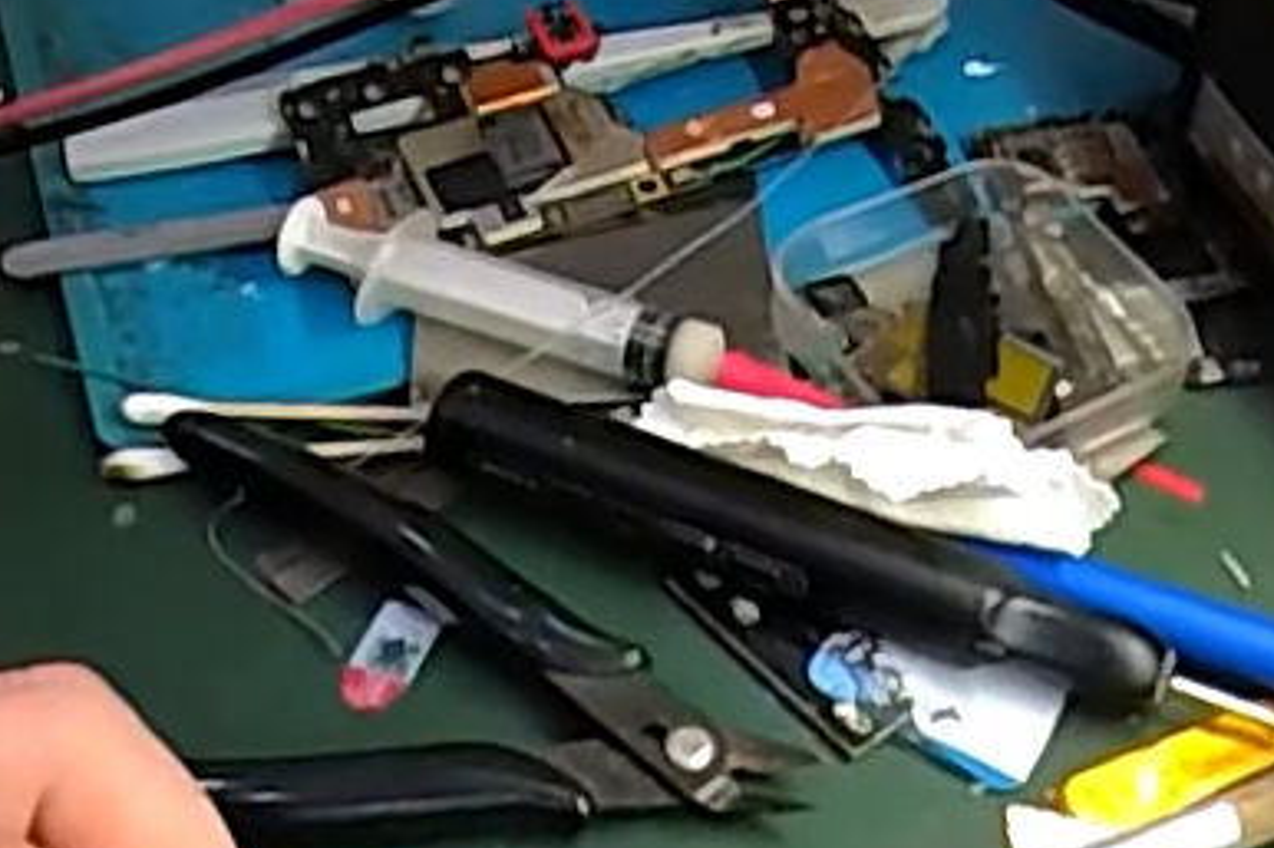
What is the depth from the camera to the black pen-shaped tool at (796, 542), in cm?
30.3
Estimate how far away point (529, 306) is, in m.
0.33
